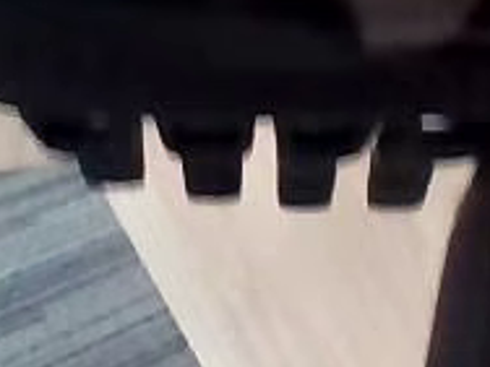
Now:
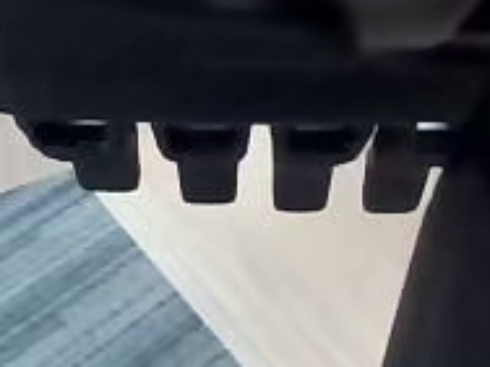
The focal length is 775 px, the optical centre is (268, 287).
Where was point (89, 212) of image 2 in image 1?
[92, 208]
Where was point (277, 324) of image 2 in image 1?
[267, 362]
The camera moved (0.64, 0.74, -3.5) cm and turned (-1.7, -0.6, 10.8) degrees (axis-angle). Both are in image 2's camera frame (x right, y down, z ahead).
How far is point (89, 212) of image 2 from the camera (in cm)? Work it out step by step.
Same point in image 1: (92, 208)
Lens distortion: small
Corrected for the turn = (92, 208) rotated by (1.7, 0.6, -10.8) degrees = (86, 219)
Disparity in y = 219 - 212 = 7 px, too small to triangulate
Depth ≈ 62.8 cm
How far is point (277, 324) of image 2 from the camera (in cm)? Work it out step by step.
Same point in image 1: (267, 362)
Lens distortion: small
Corrected for the turn = (267, 362) rotated by (1.7, 0.6, -10.8) degrees = (287, 337)
Disparity in y = 337 - 324 = 13 px
Pixels from centre = 337 - 287 = 50 px
Depth = (focal length · move down - pixels from centre · move ahead) / disparity = (775 · 0.74 - 50 · (-3.5)) / 13 = (573.5 - (-175)) / 13 = 748.5 / 13 = 57.6 cm
